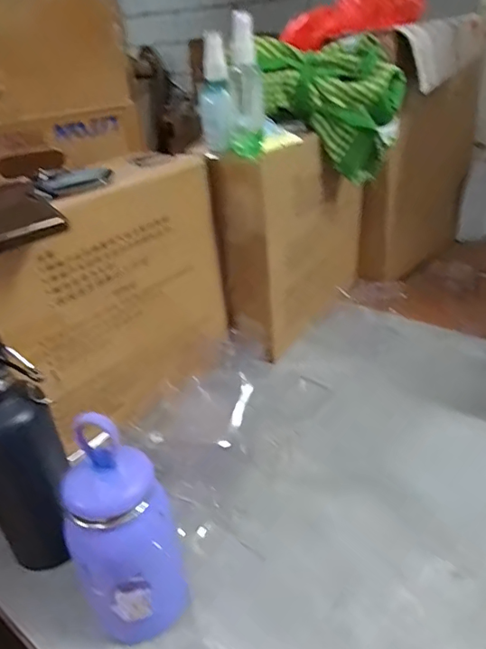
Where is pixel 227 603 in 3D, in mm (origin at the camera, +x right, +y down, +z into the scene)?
(-13, 225, 410)

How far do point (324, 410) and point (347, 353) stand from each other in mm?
120

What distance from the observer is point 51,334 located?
49.8cm

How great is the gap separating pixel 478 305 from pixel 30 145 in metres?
0.72

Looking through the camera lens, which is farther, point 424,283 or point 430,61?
point 424,283

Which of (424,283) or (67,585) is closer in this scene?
(67,585)

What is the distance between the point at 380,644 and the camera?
0.38 meters

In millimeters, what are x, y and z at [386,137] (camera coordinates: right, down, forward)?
(177, -231, 627)

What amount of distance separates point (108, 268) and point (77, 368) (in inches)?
4.32

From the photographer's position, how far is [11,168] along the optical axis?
2.249 ft

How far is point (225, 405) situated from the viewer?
535 mm

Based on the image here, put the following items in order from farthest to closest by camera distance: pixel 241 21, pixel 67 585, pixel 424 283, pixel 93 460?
pixel 424 283, pixel 241 21, pixel 67 585, pixel 93 460

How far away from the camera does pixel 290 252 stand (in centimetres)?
65.9

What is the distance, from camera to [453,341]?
0.70 meters

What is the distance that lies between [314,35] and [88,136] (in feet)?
1.18

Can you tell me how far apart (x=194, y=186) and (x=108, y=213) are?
11.3cm

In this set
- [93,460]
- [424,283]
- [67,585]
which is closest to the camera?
[93,460]

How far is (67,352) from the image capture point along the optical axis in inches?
20.42

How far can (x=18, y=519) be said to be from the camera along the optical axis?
0.56 metres

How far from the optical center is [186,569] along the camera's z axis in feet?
1.42

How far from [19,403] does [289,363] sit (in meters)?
0.38

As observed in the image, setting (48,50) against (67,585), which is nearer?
(67,585)

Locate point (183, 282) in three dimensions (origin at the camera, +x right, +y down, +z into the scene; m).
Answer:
(-0.071, -0.050, 0.606)
